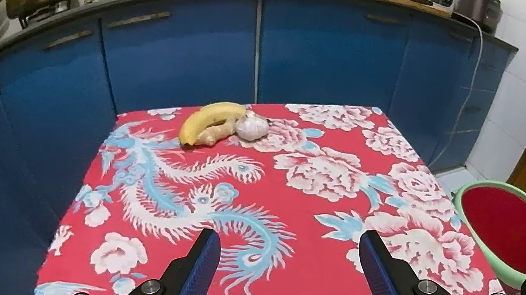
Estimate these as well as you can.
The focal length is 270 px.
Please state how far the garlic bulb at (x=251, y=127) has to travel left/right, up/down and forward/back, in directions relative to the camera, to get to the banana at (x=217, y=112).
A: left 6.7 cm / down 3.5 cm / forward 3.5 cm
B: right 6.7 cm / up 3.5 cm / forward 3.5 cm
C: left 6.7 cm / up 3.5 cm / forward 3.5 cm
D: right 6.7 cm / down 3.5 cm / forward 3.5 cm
C: left 6.7 cm / up 3.5 cm / forward 3.5 cm
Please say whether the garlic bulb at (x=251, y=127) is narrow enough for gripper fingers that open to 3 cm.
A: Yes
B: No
B: No
